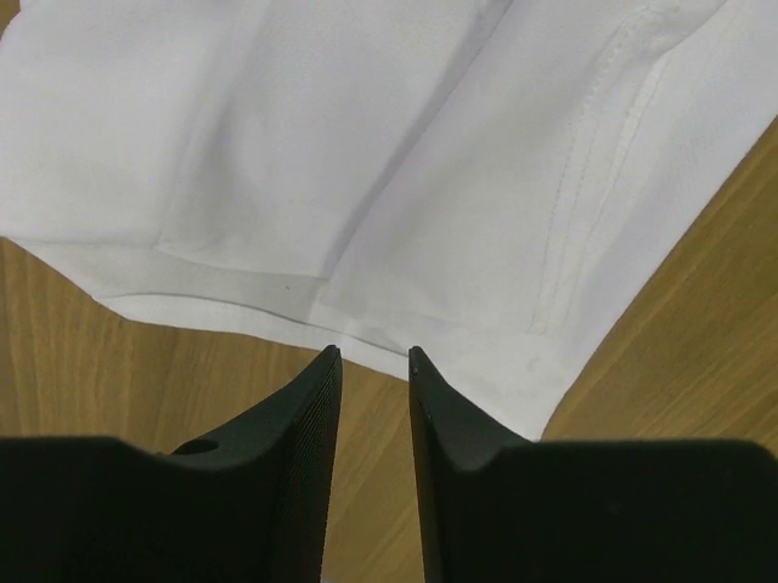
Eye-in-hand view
required lateral move for the white t-shirt seen at x=460, y=179: Right
the white t-shirt seen at x=460, y=179 forward distance from tips along the tool axis: 6.5 cm
